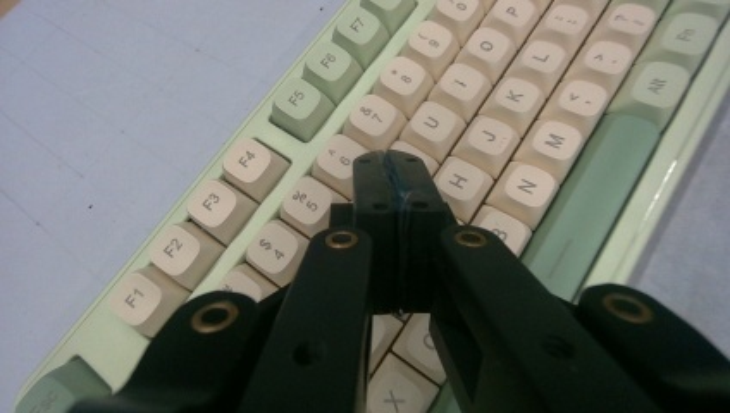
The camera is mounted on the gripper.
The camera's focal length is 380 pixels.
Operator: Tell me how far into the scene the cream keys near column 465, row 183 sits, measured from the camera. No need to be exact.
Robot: Approx. 121 millimeters.
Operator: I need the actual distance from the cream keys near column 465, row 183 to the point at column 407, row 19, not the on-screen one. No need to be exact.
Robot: Approx. 75 millimeters.
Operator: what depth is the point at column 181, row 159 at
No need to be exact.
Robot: Approx. 183 millimeters.
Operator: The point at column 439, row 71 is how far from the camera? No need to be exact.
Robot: Approx. 137 millimeters.
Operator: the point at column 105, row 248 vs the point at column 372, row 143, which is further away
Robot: The point at column 105, row 248.
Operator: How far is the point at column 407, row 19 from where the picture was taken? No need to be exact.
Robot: Approx. 150 millimeters.
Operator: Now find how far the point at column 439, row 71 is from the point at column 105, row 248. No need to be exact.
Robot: Approx. 167 millimeters.
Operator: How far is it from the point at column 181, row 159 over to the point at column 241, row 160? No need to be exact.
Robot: Approx. 72 millimeters.
